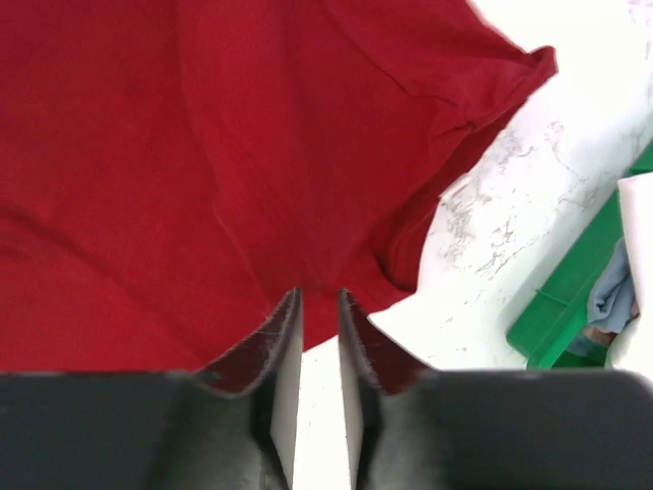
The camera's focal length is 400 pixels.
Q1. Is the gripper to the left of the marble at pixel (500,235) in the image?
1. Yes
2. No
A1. 1

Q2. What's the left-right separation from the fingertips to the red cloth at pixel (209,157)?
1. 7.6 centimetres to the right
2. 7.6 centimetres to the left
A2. 2

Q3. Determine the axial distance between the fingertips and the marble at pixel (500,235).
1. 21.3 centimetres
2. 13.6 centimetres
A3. 2

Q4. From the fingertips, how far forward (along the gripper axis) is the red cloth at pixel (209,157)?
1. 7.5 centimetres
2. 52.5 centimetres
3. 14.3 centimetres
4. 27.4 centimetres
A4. 3

